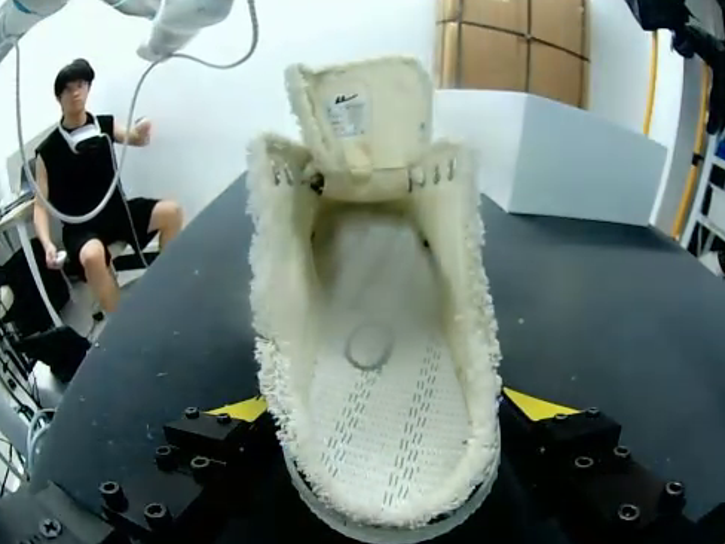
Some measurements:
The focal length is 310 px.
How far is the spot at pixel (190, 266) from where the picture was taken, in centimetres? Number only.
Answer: 23.1
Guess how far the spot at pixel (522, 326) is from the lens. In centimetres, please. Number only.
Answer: 17.0
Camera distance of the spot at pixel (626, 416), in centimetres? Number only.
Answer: 10.4
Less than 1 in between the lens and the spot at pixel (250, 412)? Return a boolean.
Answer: false
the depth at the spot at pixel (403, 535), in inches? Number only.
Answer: 2.3
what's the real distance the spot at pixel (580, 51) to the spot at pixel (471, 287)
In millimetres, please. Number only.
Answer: 1774
